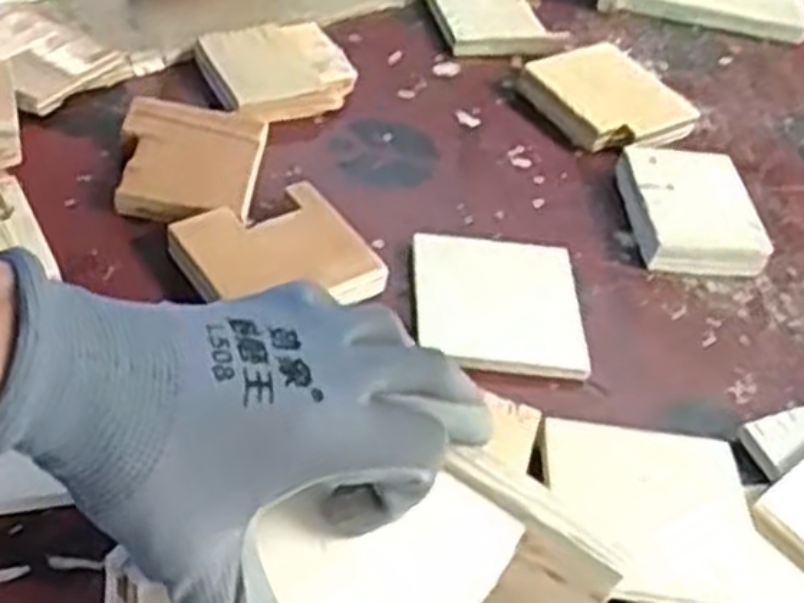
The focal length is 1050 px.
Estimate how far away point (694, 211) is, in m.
0.621
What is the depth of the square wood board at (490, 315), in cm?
57.9
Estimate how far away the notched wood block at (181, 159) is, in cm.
62.1
